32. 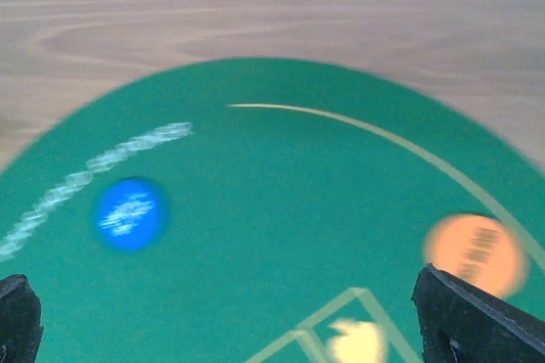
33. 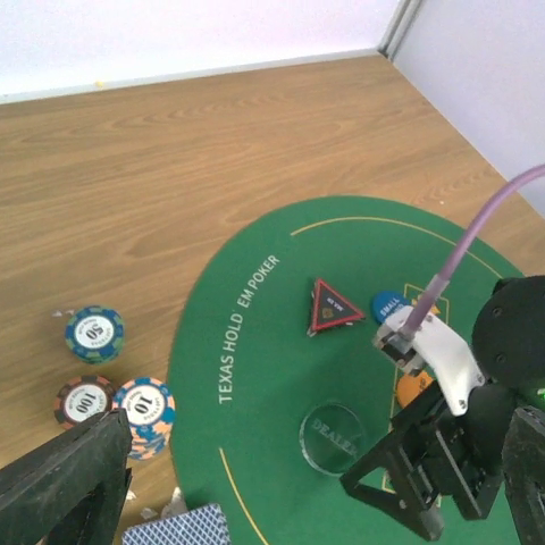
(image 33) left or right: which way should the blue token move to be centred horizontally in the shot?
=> left
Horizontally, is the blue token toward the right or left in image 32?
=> left
